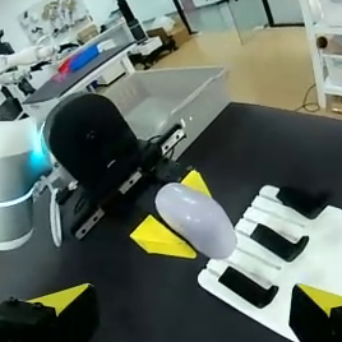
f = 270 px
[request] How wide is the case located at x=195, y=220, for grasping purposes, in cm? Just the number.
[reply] 2.7
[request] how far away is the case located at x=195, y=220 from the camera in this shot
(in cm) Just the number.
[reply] 14.6
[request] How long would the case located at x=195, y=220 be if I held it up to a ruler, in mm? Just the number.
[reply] 55
